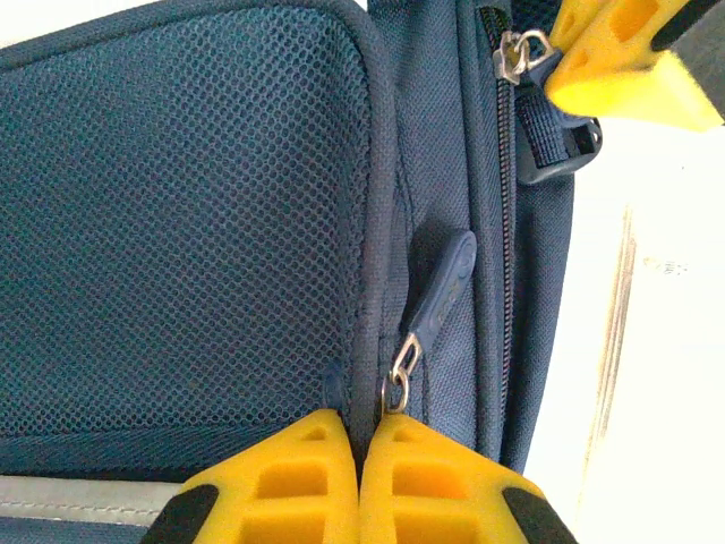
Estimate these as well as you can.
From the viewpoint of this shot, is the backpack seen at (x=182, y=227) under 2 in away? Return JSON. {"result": false}
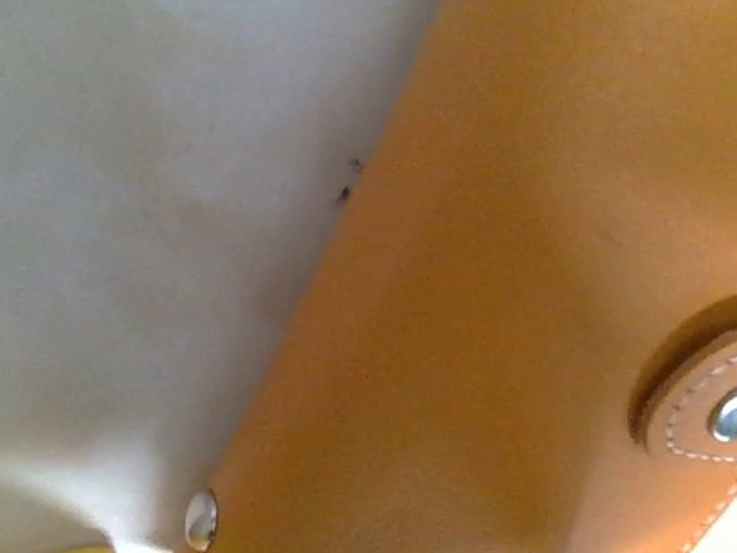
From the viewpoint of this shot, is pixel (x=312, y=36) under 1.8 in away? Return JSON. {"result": false}
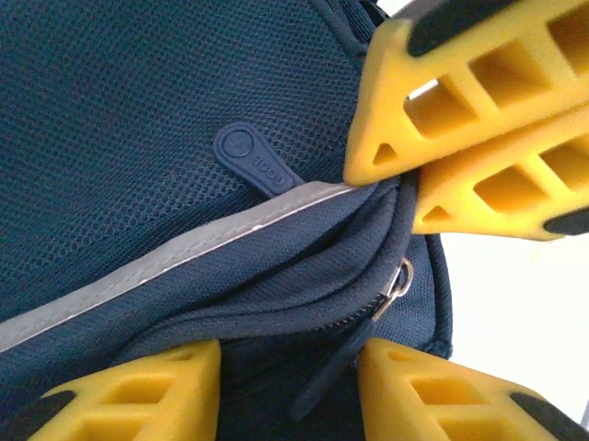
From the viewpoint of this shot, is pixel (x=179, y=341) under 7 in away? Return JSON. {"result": true}
